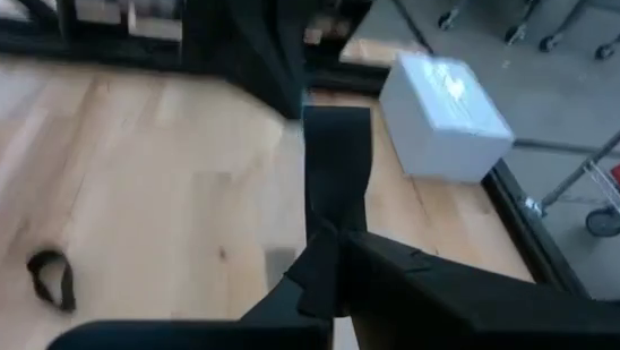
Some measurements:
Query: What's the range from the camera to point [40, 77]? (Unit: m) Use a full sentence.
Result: From where the picture was taken, point [40, 77] is about 0.436 m away.
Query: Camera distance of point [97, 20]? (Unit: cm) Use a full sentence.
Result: Point [97, 20] is at a depth of 18.0 cm.
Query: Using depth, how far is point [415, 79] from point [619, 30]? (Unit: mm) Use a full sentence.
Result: As the crow flies, point [415, 79] to point [619, 30] is 4301 mm.
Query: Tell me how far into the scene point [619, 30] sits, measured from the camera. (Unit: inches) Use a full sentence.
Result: Seen from the camera, point [619, 30] lies at a depth of 138.4 in.
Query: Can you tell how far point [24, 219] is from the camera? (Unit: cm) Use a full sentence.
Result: Point [24, 219] appears at a camera distance of 30.9 cm.
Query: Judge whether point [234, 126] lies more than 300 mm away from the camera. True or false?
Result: True
